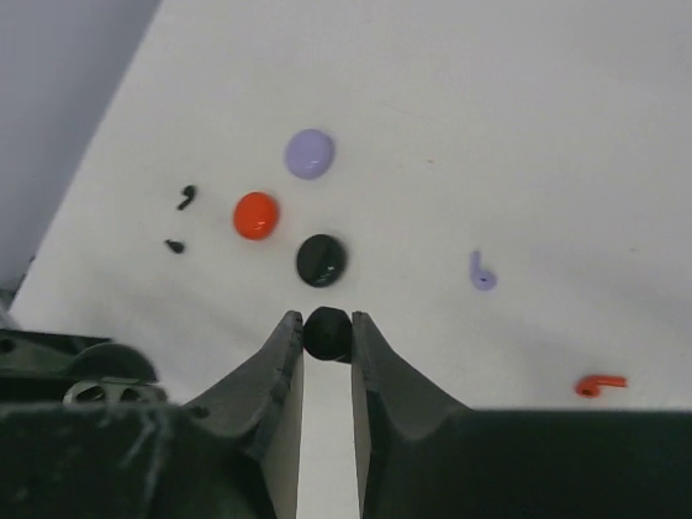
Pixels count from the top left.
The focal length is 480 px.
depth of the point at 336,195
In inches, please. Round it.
18 in
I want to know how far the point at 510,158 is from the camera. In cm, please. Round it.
39 cm
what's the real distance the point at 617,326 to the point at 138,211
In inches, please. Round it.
20 in
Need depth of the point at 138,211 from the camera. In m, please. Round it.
0.59 m
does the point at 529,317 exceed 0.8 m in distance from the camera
no
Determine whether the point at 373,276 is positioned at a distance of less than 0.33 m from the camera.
no
